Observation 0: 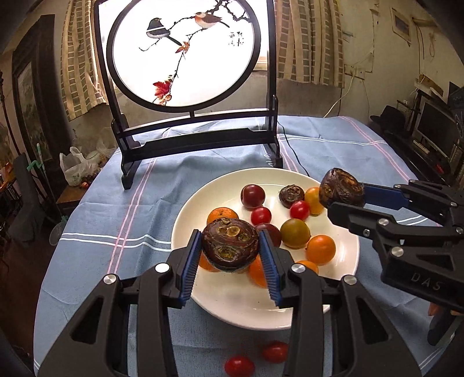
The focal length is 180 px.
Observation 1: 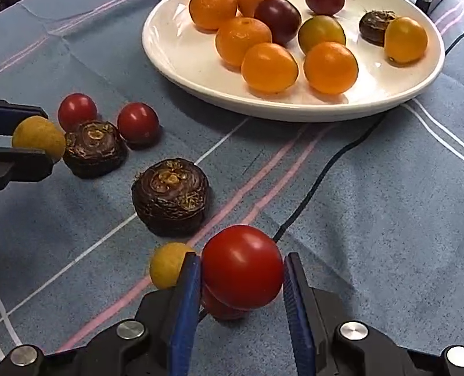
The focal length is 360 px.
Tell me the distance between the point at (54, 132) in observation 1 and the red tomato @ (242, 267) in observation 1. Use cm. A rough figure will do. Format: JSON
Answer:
{"answer_cm": 11}
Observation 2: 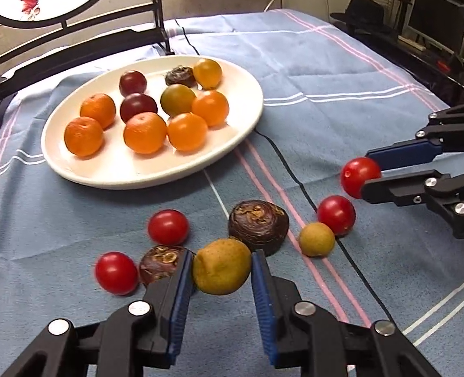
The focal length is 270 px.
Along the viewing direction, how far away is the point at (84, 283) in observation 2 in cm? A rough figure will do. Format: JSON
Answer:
{"answer_cm": 17}
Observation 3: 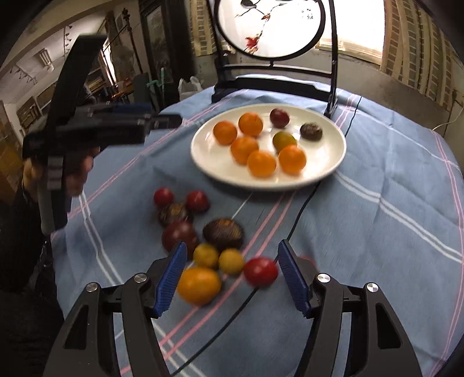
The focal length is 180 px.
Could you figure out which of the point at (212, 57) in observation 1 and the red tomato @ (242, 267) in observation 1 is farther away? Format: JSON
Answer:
{"answer": "point at (212, 57) in observation 1"}
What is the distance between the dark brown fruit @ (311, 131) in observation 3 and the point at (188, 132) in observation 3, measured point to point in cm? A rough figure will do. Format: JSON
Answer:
{"answer_cm": 25}
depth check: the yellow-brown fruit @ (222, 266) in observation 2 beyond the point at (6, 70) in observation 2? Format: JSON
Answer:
{"answer": false}
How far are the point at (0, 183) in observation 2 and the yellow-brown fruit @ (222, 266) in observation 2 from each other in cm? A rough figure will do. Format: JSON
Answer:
{"answer_cm": 30}
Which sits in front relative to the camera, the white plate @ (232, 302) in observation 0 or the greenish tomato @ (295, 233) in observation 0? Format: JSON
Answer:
{"answer": "white plate"}
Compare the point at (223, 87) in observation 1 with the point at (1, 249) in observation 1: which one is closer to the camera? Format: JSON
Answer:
{"answer": "point at (1, 249) in observation 1"}
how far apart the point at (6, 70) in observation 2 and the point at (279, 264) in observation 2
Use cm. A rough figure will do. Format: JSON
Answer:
{"answer_cm": 131}
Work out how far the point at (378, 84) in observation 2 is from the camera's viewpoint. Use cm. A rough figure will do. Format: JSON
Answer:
{"answer_cm": 38}
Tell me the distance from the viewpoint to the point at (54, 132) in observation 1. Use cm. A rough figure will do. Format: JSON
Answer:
{"answer_cm": 15}
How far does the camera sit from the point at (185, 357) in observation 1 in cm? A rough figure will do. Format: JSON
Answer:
{"answer_cm": 8}
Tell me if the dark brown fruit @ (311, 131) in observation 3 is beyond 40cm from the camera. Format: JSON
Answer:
{"answer": false}
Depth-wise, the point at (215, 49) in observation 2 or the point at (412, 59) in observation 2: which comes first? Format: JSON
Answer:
{"answer": "point at (215, 49) in observation 2"}
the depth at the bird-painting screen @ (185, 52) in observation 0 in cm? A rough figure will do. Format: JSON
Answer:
{"answer_cm": 25}
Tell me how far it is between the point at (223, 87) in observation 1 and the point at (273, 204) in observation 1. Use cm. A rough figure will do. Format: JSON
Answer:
{"answer_cm": 10}
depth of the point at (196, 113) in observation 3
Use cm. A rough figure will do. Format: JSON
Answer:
{"answer_cm": 44}
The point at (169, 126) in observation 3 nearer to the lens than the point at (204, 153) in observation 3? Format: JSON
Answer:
{"answer": true}
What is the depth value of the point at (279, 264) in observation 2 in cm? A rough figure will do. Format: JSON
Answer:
{"answer_cm": 19}
